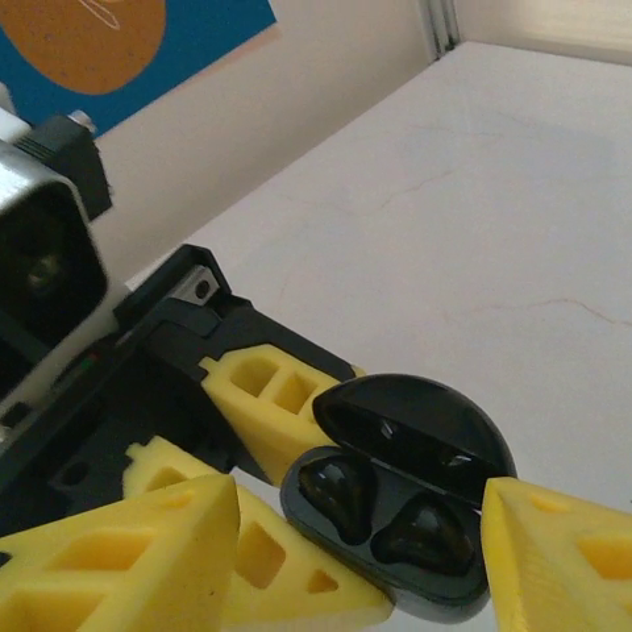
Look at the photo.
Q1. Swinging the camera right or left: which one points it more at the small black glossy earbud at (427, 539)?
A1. right

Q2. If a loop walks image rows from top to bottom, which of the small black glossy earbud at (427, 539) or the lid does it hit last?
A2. the small black glossy earbud

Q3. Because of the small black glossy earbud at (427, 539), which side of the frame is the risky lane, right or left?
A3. right

